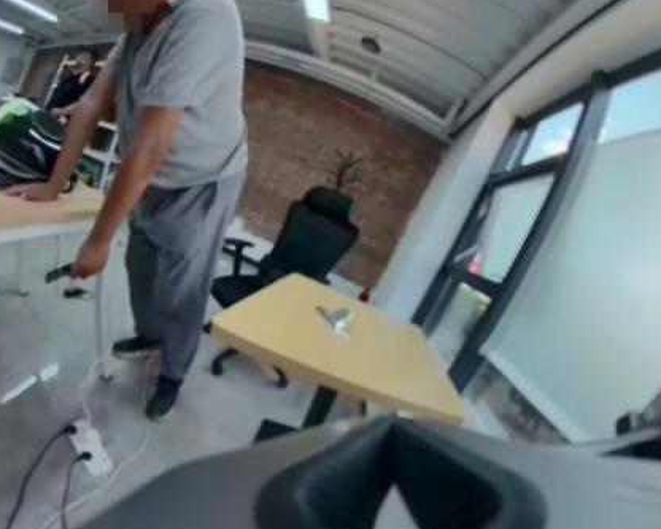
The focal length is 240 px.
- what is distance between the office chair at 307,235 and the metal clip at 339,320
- ~0.983 meters
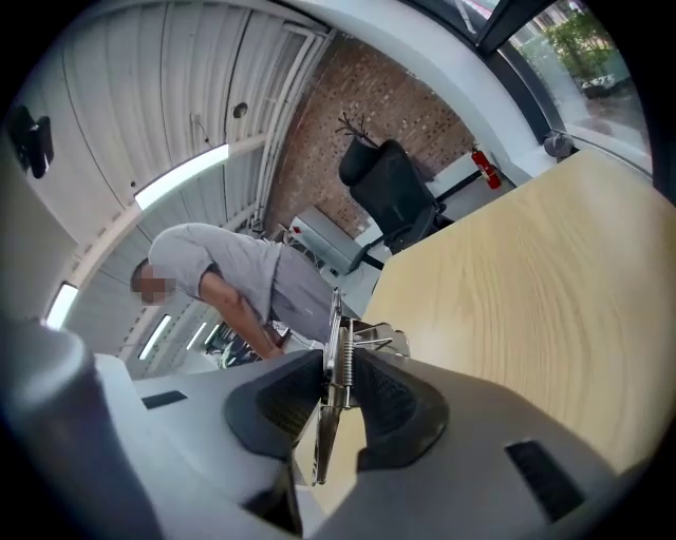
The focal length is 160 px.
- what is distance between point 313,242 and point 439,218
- ~2.704 meters
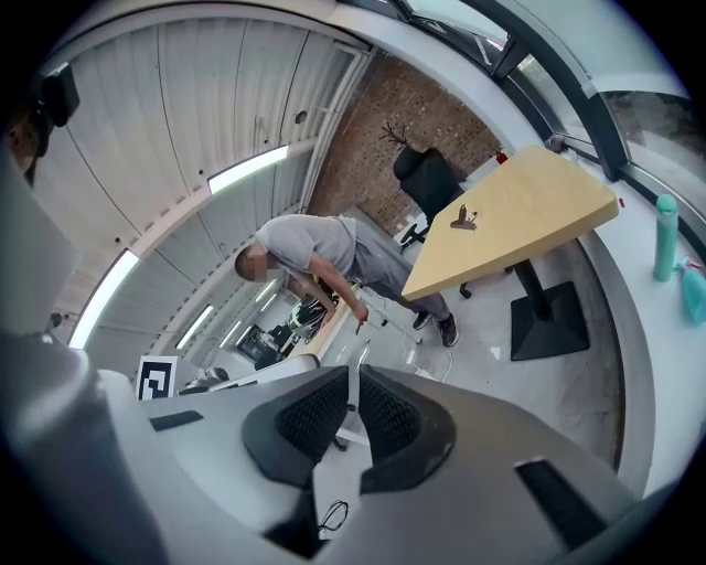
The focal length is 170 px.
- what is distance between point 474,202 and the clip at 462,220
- ~0.153 meters
